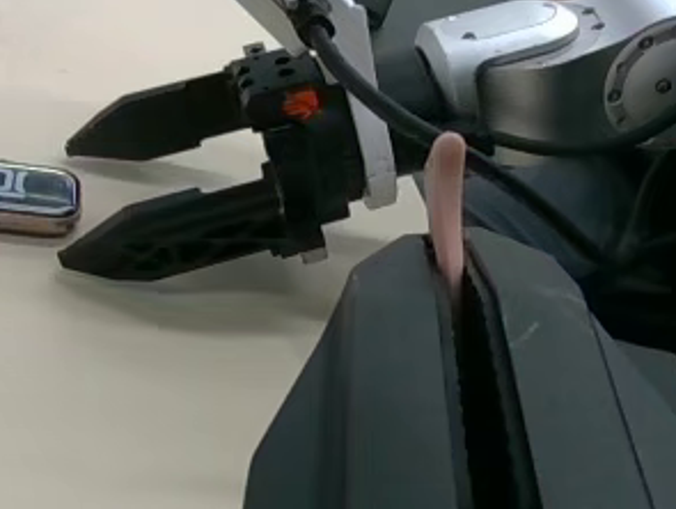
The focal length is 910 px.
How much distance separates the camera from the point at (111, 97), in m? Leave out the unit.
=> 0.431
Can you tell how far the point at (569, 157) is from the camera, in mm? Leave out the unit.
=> 331
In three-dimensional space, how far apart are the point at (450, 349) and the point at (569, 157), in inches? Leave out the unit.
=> 10.7
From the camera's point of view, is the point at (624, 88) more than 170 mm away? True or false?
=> true
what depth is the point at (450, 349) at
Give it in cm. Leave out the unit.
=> 7.4
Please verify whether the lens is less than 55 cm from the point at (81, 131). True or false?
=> true
